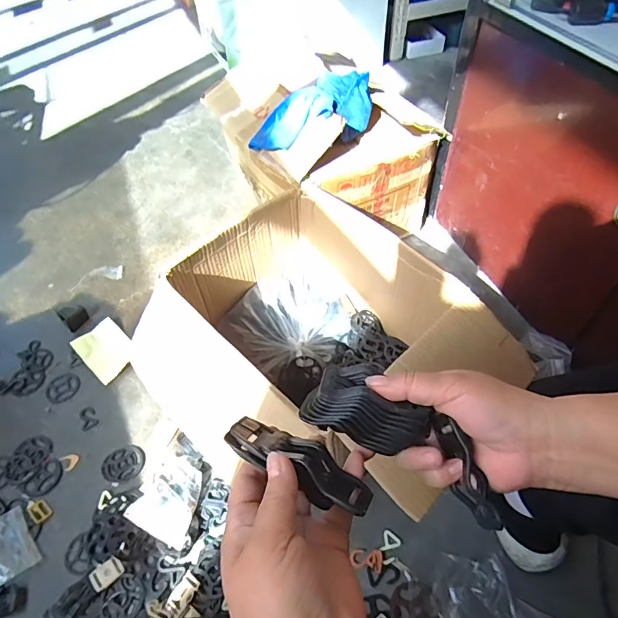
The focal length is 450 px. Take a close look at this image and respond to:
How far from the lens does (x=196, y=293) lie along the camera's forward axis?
75.6 centimetres

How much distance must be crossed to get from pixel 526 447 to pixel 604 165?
0.520 m

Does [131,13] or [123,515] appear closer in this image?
[123,515]

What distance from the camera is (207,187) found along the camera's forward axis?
123.2 centimetres

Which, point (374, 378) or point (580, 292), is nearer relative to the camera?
point (374, 378)

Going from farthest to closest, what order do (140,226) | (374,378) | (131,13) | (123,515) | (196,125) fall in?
(131,13) → (196,125) → (140,226) → (123,515) → (374,378)

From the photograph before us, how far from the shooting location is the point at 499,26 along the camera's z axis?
2.374 feet

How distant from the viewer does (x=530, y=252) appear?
0.785 meters

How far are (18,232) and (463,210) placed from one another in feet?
3.590

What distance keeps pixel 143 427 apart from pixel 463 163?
77.9cm

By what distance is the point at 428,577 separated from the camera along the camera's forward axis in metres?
0.623

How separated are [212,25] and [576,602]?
1.968m

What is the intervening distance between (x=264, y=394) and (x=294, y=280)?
1.248ft

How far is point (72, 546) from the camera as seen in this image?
0.669 meters

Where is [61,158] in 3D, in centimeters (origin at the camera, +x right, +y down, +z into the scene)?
(-77.9, -47.5, 141.7)

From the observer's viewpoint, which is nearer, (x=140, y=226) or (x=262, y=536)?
(x=262, y=536)

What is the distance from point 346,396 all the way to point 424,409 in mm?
51

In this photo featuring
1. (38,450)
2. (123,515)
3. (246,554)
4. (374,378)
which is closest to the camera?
(246,554)

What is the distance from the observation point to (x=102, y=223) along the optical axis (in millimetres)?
1144

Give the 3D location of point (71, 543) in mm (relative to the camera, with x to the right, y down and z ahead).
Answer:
(-354, 350, 672)

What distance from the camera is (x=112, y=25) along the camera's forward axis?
2209mm

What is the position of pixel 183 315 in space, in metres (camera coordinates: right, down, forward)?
(-0.176, 0.009, 0.634)

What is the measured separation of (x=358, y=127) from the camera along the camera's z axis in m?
0.859
